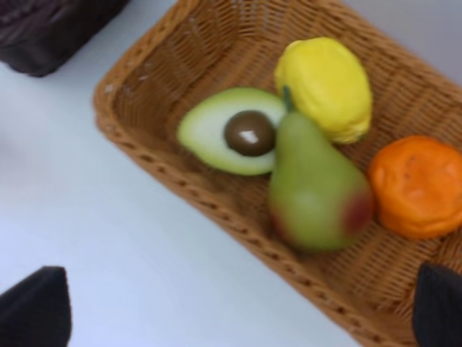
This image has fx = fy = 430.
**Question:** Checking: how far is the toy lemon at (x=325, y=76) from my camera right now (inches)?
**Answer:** 12.0 in

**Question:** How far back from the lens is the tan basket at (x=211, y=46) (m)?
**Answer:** 0.358 m

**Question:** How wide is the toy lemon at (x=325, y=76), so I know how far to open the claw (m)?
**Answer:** 0.057 m

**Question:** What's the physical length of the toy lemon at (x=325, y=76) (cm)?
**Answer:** 8.2 cm

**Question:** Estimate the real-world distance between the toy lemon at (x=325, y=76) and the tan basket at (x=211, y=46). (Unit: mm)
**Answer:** 104 mm

